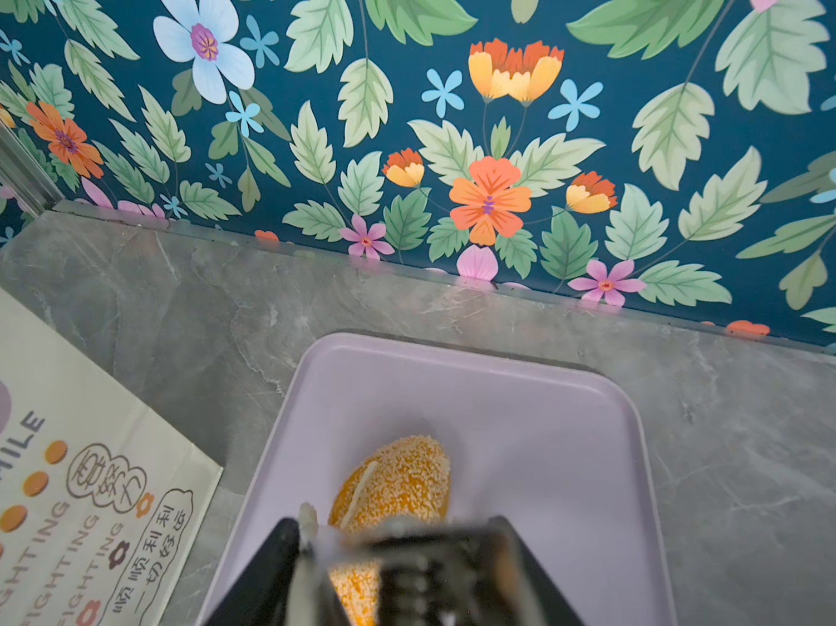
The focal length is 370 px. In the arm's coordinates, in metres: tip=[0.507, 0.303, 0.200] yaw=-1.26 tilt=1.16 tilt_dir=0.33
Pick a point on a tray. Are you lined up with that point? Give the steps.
Tray: pixel (524, 416)
Going straight down, the gripper lands at: (385, 535)
Gap right in the image ≈ 0.099 m
Gap up in the image ≈ 0.111 m
Image right, in the arm's axes = (cos(yaw), sin(yaw)) = (cos(-1.26), sin(-1.26)) = (0.306, -0.952)
Image up, in the arm's axes = (-sin(yaw), cos(yaw)) = (0.952, 0.306)
Move = gap right × image right + gap up × image up = 0.099 × (0.306, -0.952) + 0.111 × (0.952, 0.306) = (0.136, -0.060) m
Target = tip + move = (0.507, 0.303) + (0.136, -0.060) = (0.643, 0.243) m
Distance to move = √(0.136² + (-0.060)²) = 0.149 m
Lined up (within 0.02 m)? 0.149 ≥ 0.02, so no
